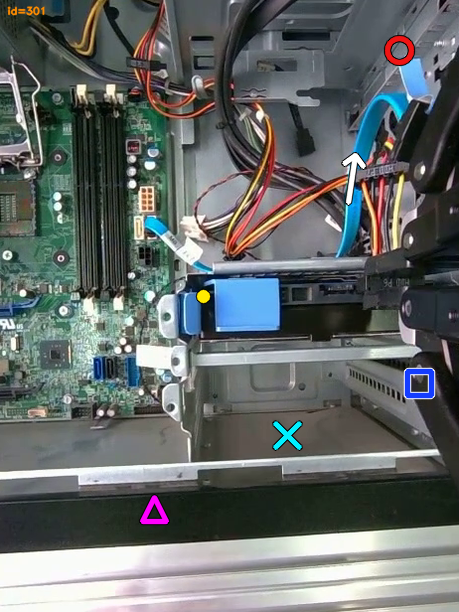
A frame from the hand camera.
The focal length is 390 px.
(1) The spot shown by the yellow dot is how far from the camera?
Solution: Its depth is about 16.2 cm.
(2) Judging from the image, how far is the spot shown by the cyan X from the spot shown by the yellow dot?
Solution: roughly 13.2 cm
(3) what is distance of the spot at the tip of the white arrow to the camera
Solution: Roughly 19.1 cm.
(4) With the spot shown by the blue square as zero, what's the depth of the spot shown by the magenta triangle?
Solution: It's 3.9 cm deeper.
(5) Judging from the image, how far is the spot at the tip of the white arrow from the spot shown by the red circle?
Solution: Around 11.0 cm, point to point.
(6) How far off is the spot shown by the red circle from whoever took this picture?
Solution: Close to 24.2 cm.
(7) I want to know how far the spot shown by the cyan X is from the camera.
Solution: Somewhere near 25.0 cm.
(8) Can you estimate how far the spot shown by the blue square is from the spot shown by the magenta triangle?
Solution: I get 10.2 cm.
